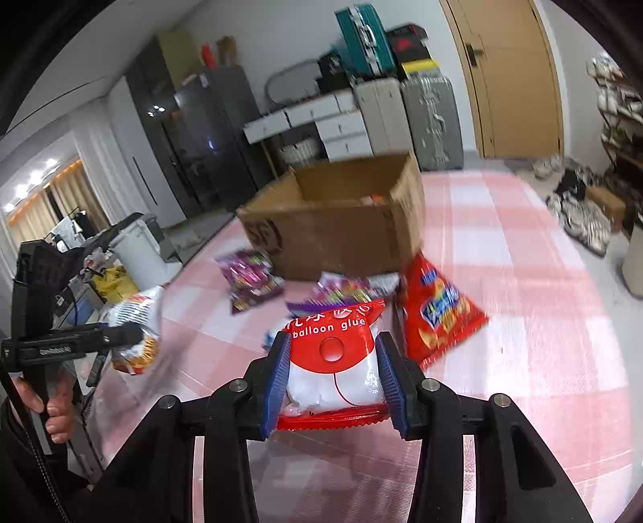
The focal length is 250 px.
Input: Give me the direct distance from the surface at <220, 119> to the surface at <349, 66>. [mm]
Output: approx. 1425 mm
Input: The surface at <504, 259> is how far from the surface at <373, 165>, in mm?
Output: approx. 238 mm
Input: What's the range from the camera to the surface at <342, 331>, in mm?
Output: approx. 115 mm
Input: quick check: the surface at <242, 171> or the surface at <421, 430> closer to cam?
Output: the surface at <421, 430>
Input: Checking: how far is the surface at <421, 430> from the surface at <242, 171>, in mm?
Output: approx. 2854 mm
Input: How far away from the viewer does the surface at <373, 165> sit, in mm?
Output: approx. 355 mm
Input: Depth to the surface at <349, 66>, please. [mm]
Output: approx. 1566 mm
